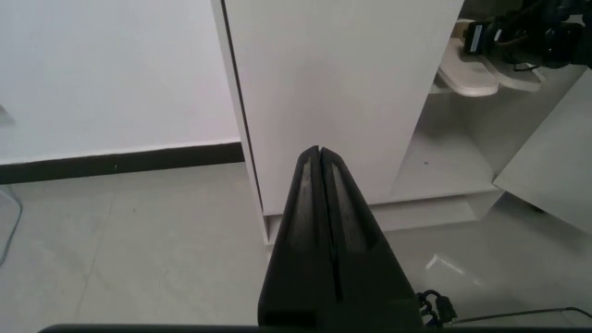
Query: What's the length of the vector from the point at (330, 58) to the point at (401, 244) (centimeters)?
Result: 40.8
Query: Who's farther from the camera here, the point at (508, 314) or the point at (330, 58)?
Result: point at (508, 314)
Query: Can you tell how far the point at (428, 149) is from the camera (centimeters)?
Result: 52.9
